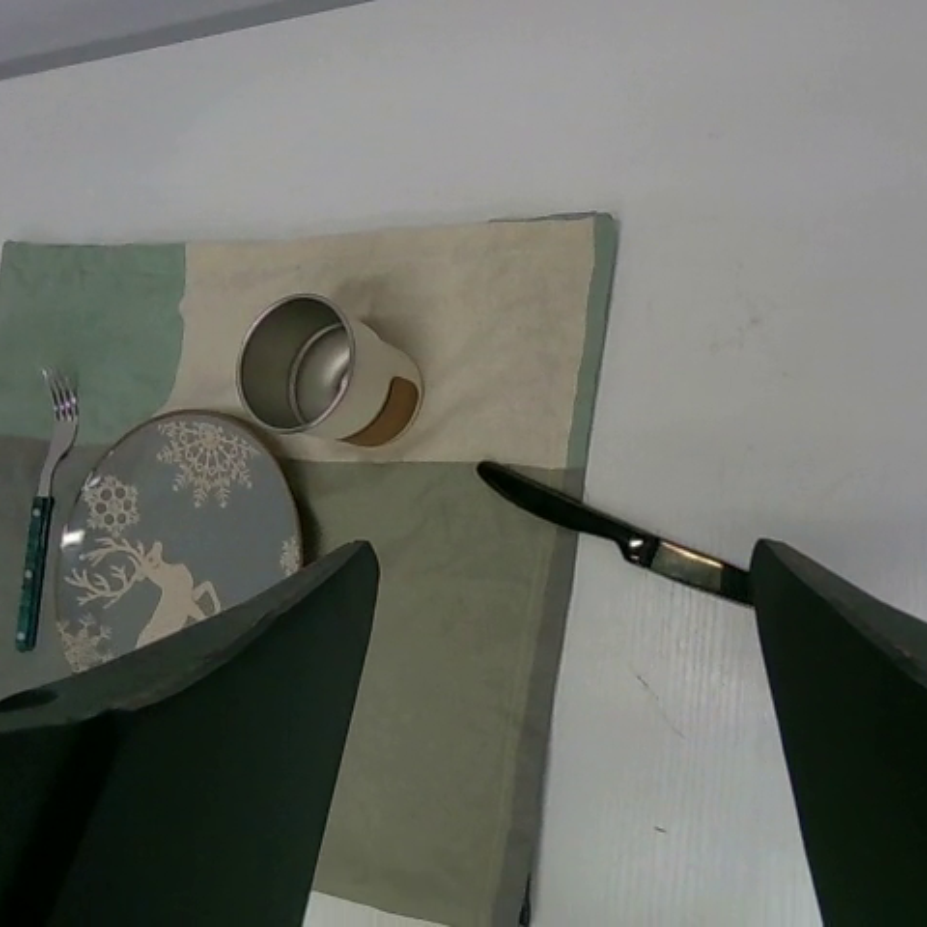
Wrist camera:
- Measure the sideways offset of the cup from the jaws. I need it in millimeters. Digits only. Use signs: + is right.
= -151
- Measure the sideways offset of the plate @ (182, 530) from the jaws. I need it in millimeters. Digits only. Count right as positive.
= -263
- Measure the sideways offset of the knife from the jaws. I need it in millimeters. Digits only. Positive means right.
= 45
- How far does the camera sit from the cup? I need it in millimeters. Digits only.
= 462
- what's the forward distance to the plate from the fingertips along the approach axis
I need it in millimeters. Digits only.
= 214
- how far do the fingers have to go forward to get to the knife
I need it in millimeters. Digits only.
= 144
